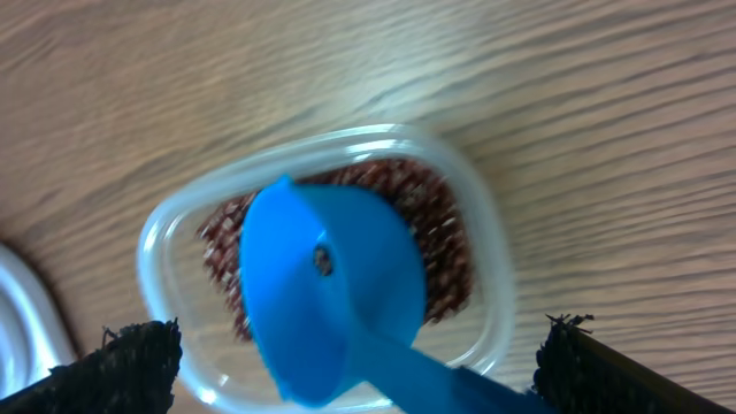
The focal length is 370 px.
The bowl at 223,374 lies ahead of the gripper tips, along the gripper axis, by 11.8 cm.
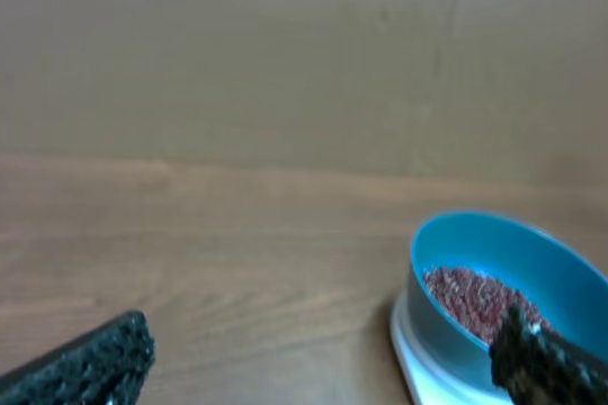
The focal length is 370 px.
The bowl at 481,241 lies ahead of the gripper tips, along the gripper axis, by 23.6 cm.
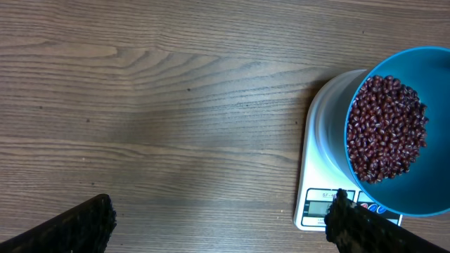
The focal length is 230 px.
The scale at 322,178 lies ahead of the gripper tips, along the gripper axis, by 16.9 cm.
